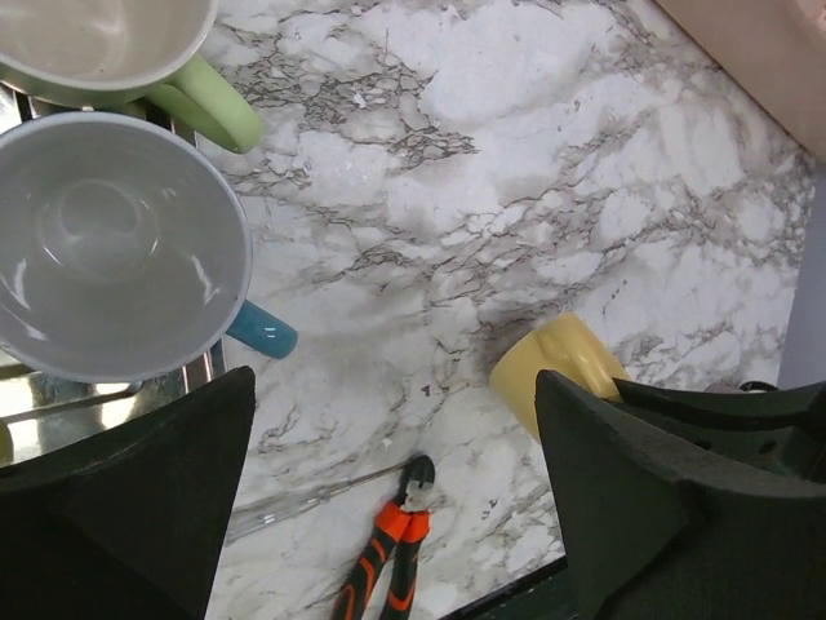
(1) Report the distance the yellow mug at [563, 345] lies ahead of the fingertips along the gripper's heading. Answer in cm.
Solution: 10.5 centimetres
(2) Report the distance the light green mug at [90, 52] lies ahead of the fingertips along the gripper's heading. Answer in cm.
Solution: 14.5 centimetres
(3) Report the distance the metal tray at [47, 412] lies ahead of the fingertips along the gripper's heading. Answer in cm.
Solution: 3.8 centimetres
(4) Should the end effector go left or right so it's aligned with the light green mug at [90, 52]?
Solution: Left
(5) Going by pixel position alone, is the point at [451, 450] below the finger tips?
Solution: Yes
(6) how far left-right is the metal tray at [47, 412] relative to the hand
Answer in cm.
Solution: Left: 17.1 centimetres
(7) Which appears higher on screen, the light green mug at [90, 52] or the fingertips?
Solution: The light green mug at [90, 52]
